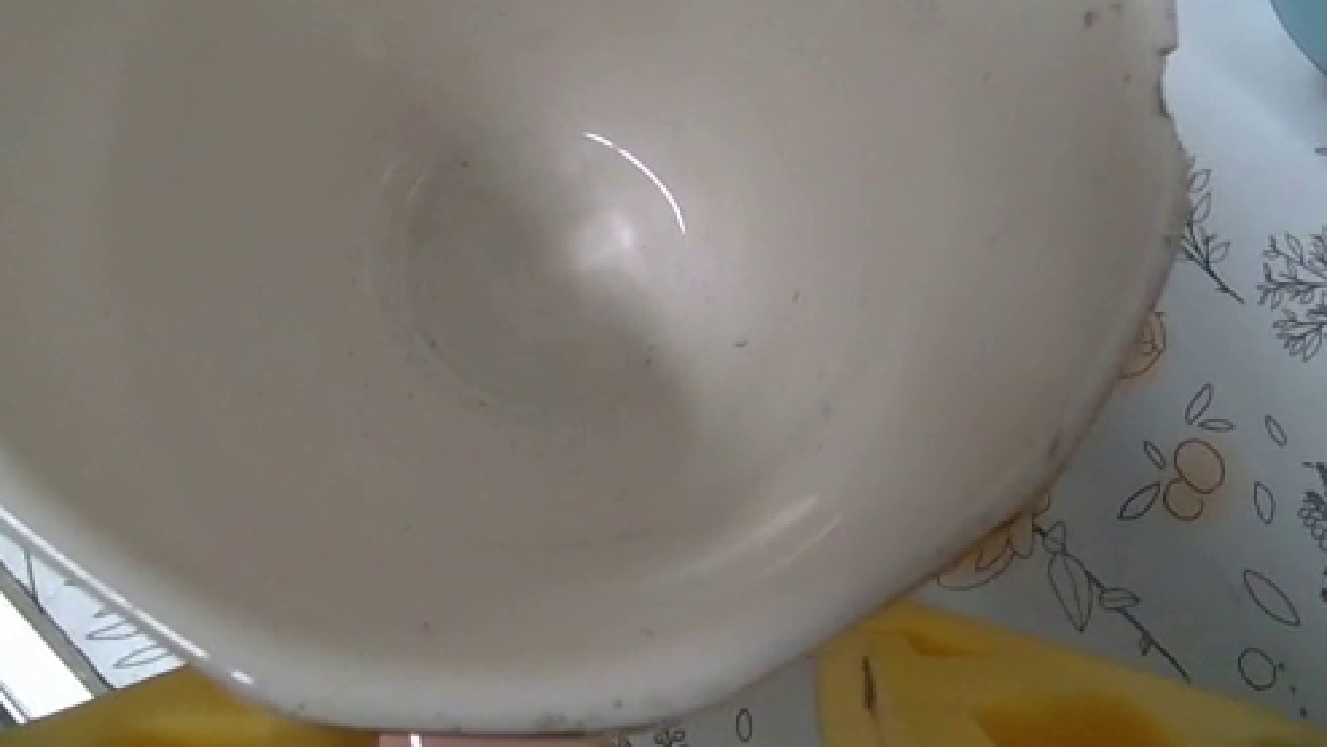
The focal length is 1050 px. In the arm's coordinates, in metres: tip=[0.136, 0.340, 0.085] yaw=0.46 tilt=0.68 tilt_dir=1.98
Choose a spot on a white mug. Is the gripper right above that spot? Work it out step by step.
White mug: pixel (495, 141)
Going straight down, the gripper lands at: (622, 646)
Gap right in the image ≈ -0.015 m
Gap up in the image ≈ 0.063 m
Image right, in the arm's axes = (cos(yaw), sin(yaw)) = (cos(0.46), sin(0.46)) = (0.896, 0.444)
Image up, in the arm's axes = (-sin(yaw), cos(yaw)) = (-0.444, 0.896)
Move = gap right · image right + gap up · image up = -0.015 · (0.896, 0.444) + 0.063 · (-0.444, 0.896) = (-0.041, 0.050) m
Goal = tip + move = (0.136, 0.340) + (-0.041, 0.050) = (0.095, 0.390) m
Distance to move = √((-0.041)² + 0.050²) = 0.065 m
Lined up (within 0.02 m)? 0.065 ≥ 0.02, so no
